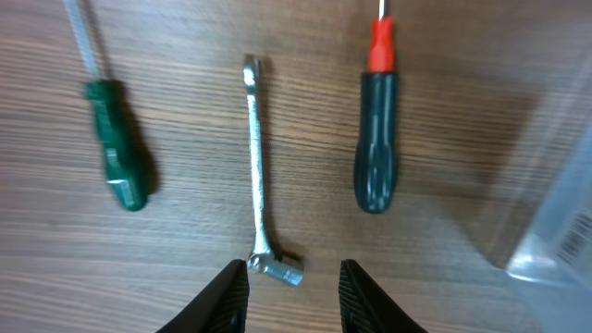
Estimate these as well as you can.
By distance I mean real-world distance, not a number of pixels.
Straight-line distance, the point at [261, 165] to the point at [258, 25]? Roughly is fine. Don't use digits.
Three inches.
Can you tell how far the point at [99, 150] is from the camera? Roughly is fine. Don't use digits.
Seven inches.
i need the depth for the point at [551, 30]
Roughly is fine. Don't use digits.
Six inches.
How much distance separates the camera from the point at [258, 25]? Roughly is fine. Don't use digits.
Six inches.
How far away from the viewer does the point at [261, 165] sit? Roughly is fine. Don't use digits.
Seven inches.
